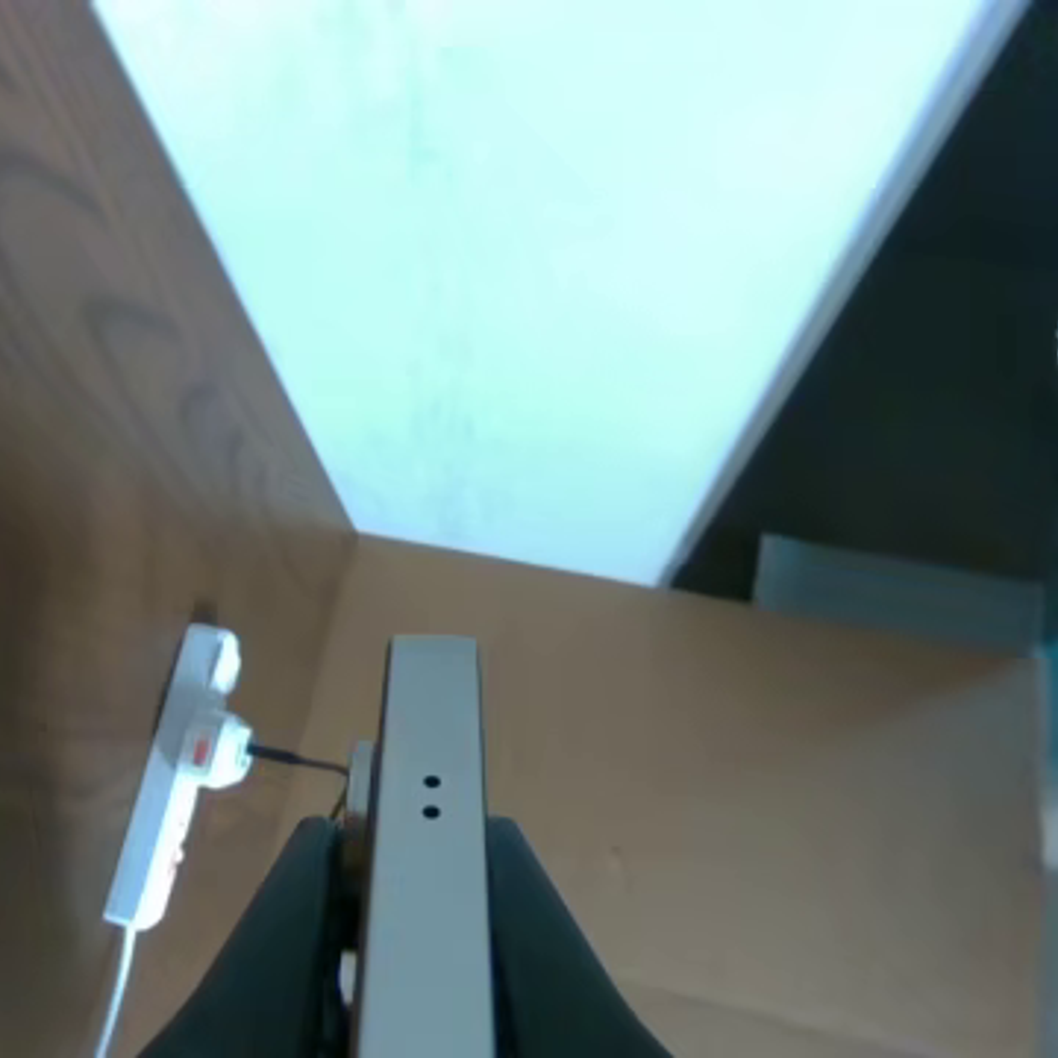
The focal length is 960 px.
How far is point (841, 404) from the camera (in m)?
0.85
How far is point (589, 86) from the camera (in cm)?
40.2
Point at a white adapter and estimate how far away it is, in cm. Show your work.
Pixel: (201, 745)
Edge pixels: (150, 926), (235, 636)
Size in pixels = √((235 − 150)² + (926 − 636)²) = 302 px
Physical size ≈ 20.6 cm
Distance = focal length × physical size / size in pixels = 960 × 20.6 / 302 = 65.5 cm
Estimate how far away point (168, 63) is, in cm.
44.6
